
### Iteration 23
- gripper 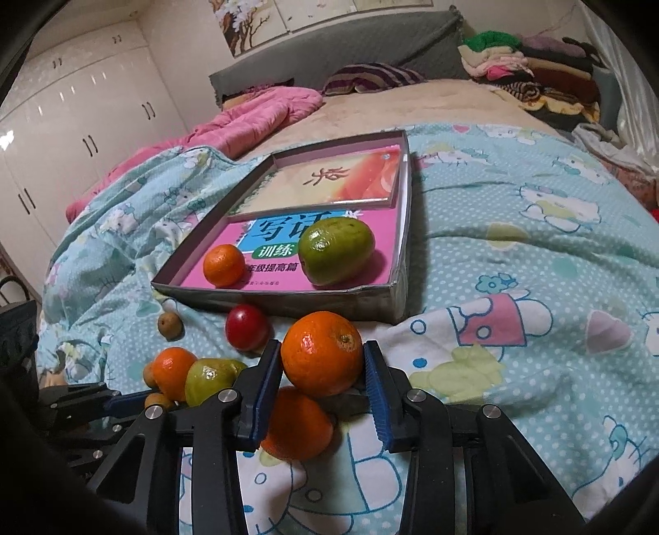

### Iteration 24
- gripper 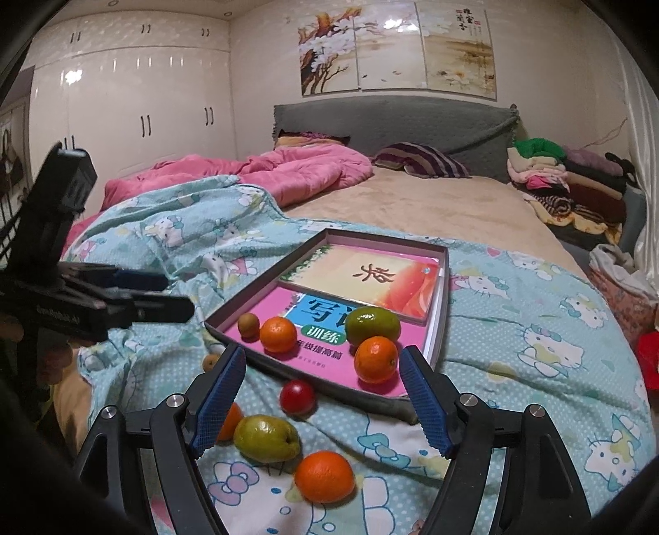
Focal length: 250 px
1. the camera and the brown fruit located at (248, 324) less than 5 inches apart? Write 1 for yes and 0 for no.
0
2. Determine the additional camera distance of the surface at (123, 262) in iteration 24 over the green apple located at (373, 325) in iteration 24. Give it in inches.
4.3
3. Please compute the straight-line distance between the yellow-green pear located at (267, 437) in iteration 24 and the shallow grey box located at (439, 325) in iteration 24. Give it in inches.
7.7
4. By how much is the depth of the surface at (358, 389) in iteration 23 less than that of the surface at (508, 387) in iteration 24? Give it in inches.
2.5
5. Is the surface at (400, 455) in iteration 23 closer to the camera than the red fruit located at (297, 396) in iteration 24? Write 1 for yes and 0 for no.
1
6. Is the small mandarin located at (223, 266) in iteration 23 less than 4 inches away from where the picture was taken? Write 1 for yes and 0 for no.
0
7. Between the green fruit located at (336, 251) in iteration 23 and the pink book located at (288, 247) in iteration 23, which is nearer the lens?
green fruit
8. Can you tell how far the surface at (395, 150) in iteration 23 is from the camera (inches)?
12.0
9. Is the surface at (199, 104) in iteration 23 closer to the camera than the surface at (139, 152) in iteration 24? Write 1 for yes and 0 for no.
0
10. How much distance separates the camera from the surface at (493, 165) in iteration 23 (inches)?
9.1
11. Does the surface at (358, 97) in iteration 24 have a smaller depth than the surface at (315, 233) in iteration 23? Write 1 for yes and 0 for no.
0
